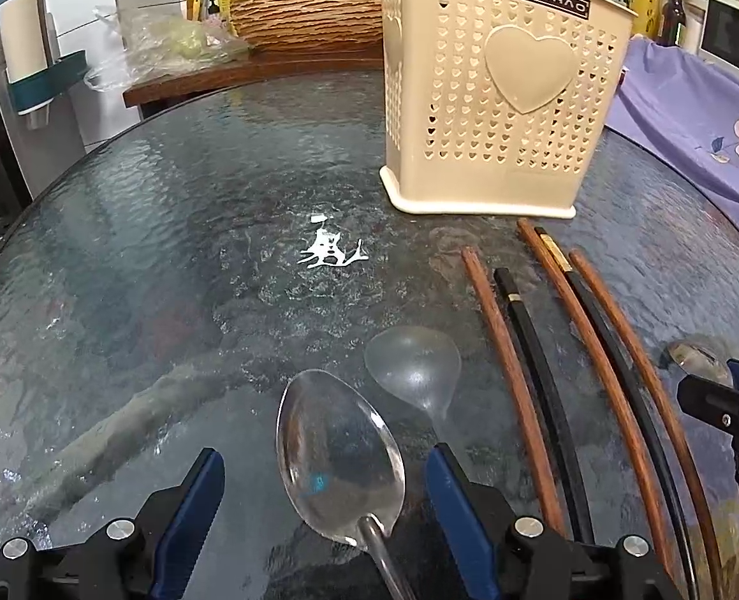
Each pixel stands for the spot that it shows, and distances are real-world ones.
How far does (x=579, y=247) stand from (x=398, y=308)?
0.138m

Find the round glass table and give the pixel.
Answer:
[150,278]

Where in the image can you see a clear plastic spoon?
(414,365)

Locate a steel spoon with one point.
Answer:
(338, 463)

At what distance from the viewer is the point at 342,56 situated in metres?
0.644

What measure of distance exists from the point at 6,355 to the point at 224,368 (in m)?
0.138

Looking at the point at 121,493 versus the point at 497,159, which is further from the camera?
the point at 497,159

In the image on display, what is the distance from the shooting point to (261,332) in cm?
16.2

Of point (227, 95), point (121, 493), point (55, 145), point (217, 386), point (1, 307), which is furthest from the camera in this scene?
point (55, 145)

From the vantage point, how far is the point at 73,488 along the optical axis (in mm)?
103

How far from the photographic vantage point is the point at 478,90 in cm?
17.8

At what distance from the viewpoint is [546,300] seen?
0.187 metres

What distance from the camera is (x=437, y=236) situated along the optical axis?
21.8cm

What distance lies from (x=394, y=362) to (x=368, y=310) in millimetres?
30

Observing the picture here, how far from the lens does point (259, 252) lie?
0.662 ft

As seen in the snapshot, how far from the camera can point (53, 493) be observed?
99 mm

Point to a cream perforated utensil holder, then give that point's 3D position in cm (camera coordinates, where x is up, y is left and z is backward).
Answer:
(500, 106), at (10.6, -7.3, -18.6)

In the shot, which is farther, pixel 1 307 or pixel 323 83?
pixel 323 83

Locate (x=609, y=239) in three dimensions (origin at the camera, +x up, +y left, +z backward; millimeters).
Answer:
(48, -172, -240)

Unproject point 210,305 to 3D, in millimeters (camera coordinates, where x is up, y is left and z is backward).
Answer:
(-1, 74, -173)

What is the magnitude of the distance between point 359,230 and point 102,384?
154mm

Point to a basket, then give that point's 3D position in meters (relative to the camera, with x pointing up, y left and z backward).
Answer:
[303,20], at (0.534, 0.105, -0.595)
